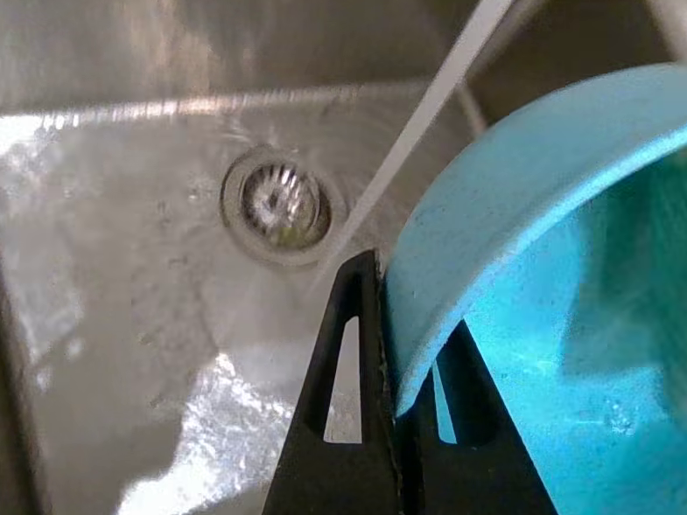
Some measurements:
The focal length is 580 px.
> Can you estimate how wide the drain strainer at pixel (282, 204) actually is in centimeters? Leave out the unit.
10.2
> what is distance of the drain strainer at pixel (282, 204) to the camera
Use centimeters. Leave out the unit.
50.0
